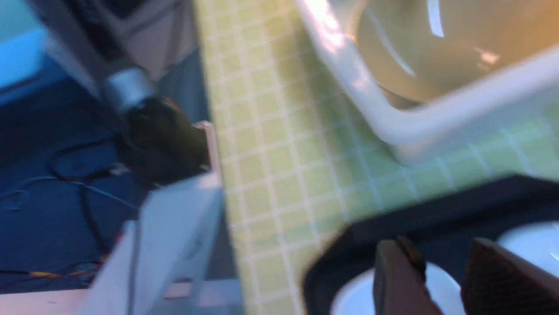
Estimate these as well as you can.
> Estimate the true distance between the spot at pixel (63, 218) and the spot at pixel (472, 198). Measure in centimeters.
135.0
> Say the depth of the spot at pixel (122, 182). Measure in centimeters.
131.6
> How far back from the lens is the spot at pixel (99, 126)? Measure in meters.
1.501
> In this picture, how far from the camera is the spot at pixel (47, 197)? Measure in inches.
55.4
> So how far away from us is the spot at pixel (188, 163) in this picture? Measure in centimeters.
51.0
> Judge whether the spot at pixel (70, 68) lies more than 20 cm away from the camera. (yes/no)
yes
